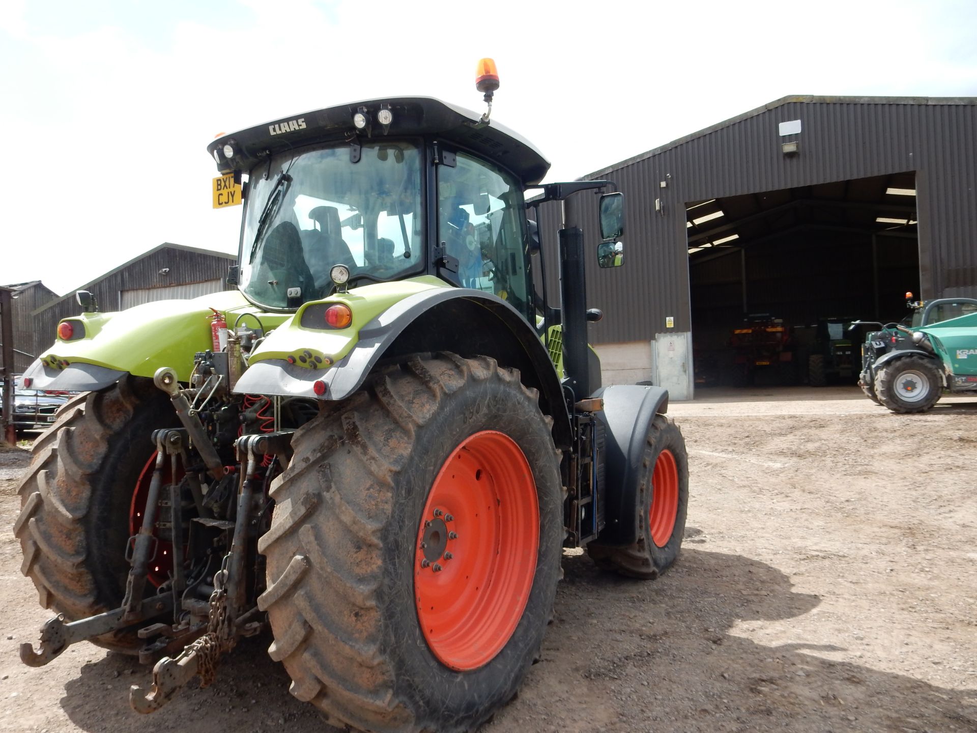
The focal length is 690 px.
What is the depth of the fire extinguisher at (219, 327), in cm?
294.7
